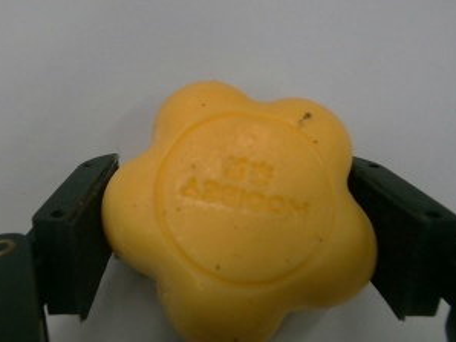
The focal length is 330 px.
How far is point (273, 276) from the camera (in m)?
0.063
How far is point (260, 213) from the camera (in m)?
0.065
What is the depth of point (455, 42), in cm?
12.4
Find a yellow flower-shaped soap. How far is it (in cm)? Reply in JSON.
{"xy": [234, 218], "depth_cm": 6.5}
